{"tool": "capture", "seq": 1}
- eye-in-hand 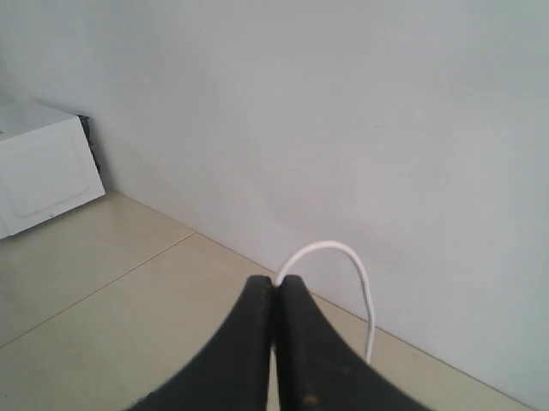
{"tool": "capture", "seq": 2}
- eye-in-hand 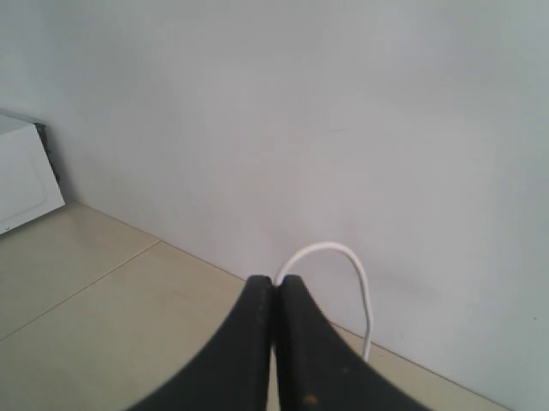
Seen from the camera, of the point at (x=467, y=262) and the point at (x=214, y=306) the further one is the point at (x=214, y=306).
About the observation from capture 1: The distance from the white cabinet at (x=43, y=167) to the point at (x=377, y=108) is 95.6 cm.
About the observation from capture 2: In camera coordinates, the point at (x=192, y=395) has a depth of 6.4 cm.
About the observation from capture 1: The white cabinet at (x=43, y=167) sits 113.2 cm from the camera.
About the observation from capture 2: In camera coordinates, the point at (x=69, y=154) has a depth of 114.5 cm.
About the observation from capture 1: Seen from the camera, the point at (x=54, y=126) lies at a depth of 112.2 cm.
